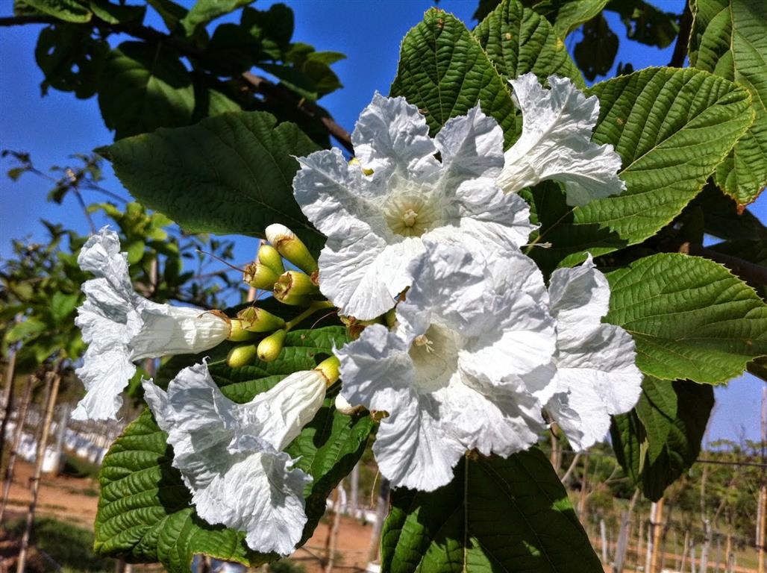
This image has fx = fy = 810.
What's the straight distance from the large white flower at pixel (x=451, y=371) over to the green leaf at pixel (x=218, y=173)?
About 0.104 m.
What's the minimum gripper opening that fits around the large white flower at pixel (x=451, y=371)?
Probably around 0.052 m.
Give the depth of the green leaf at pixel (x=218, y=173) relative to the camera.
Around 0.245 m.
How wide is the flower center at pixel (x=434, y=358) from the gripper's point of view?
I'd say 0.015 m.
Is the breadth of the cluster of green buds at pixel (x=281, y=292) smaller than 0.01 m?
no
